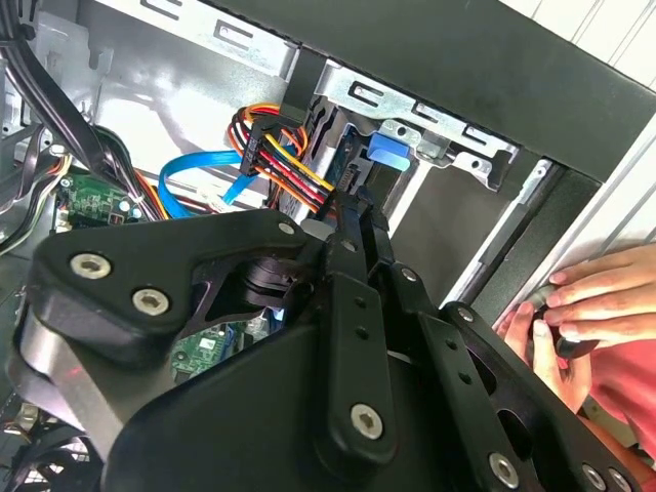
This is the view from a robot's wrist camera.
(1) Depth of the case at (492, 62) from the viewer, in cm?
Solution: 13.6cm or so.
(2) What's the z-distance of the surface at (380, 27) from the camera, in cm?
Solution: It's about 12.8cm away.
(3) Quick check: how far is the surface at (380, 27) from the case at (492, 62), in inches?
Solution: About 1.6in.
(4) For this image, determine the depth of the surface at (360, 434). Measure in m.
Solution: Depth: 0.061m.
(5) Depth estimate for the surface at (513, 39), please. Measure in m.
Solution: The camera is 0.133m from the surface at (513, 39).
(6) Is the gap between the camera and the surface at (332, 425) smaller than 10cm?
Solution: yes
